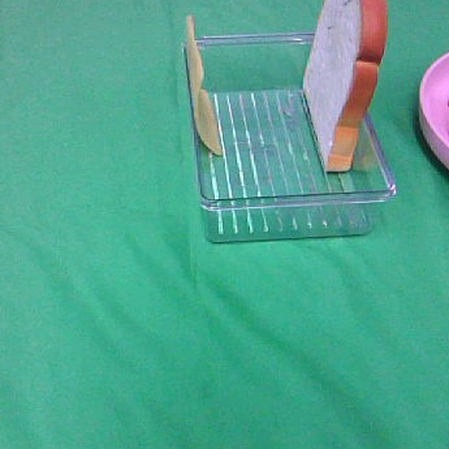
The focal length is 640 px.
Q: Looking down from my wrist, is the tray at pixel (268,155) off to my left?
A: no
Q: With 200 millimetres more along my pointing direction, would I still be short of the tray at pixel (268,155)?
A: yes
